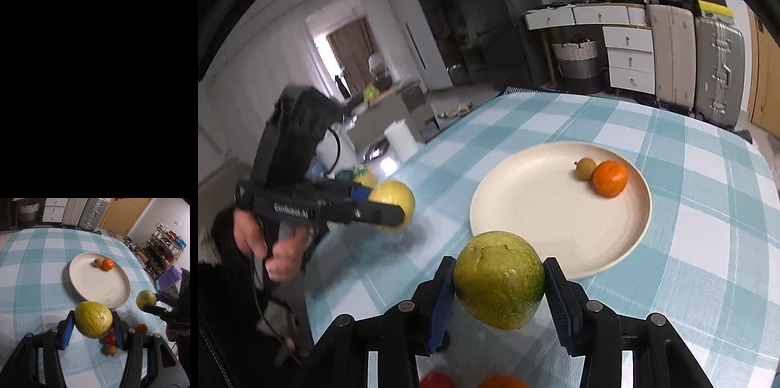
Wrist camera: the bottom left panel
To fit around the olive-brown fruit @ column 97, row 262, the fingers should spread 1.3 inches.
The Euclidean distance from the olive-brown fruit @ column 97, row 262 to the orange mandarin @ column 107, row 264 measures 1.4 inches.
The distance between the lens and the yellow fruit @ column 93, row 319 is 3.9 inches.
